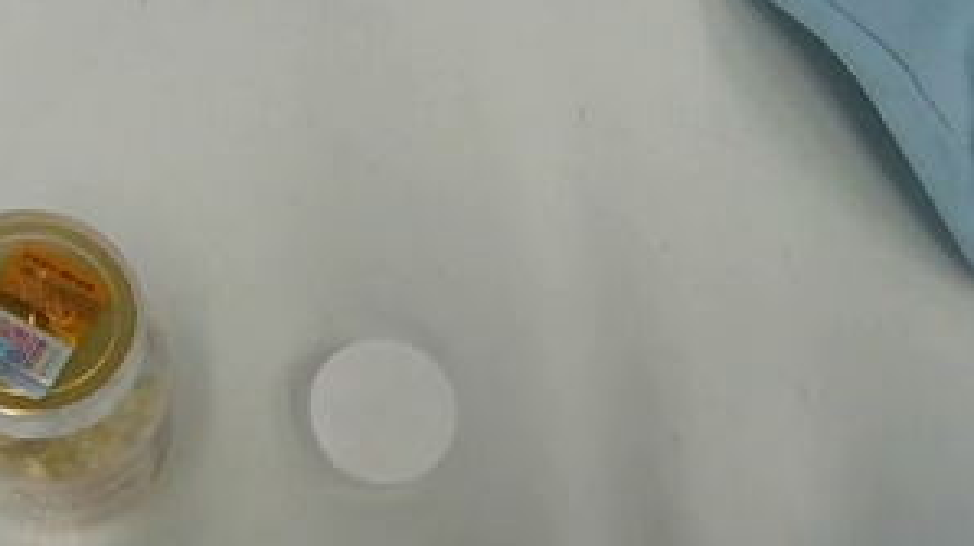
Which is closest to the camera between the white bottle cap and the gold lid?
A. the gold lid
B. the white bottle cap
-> A
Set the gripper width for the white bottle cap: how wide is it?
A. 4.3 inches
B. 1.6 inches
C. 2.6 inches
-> B
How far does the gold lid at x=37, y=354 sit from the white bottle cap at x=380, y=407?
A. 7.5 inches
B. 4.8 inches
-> B
